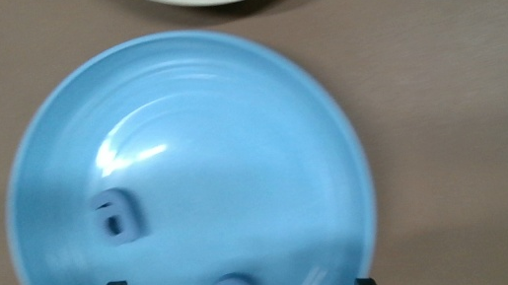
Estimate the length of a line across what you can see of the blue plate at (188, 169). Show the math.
True span ≈ 20.4 cm
Edges: (8, 206), (374, 206)
Apparent span = 374 − 8 = 366 px
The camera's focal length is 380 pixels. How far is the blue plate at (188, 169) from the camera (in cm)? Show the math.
Distance from the camera = focal length × true span / apparent span = 380 × 20.4 / 366 = 21.2 cm
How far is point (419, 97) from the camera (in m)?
0.218
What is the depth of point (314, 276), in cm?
21.5
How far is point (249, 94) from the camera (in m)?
0.219
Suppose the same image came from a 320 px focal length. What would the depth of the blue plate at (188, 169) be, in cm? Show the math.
Distance from the camera = focal length × true span / apparent span = 320 × 20.4 / 366 = 17.8 cm
